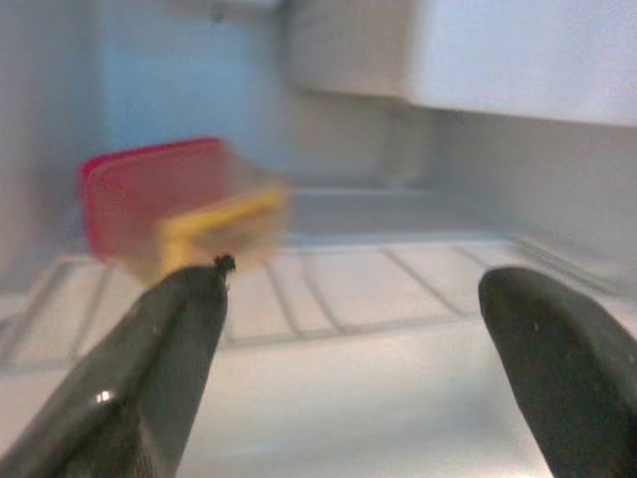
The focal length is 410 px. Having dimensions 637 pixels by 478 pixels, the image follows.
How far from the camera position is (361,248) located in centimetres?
26.8

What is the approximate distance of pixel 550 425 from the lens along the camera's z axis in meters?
0.07

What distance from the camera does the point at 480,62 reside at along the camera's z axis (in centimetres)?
12.9

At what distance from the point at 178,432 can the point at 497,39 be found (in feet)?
0.46

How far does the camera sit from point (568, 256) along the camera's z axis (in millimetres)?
275

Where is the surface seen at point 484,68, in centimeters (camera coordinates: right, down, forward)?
(5.2, -5.5, 13.0)

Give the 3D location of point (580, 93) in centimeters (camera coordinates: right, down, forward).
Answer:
(9.4, -5.3, 14.6)

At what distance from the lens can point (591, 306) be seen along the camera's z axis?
73 mm

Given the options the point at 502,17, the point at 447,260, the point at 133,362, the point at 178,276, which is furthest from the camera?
the point at 447,260

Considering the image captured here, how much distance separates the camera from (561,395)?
0.230 feet

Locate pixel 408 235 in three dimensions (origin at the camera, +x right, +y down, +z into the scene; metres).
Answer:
(0.062, -0.002, 0.289)

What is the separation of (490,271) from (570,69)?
0.298 ft

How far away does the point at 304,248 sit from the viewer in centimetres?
26.1

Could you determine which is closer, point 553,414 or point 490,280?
point 553,414

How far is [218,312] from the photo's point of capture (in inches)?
3.50

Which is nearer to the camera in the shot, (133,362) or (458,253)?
(133,362)

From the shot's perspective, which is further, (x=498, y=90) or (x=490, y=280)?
(x=498, y=90)

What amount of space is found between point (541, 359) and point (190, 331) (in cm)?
6.6

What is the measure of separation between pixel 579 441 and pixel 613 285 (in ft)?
0.75

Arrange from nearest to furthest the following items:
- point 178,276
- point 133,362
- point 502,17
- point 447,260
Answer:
1. point 133,362
2. point 178,276
3. point 502,17
4. point 447,260

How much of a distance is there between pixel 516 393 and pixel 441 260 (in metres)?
0.18

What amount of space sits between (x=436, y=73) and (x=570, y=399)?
0.10 meters

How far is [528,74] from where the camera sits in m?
0.14
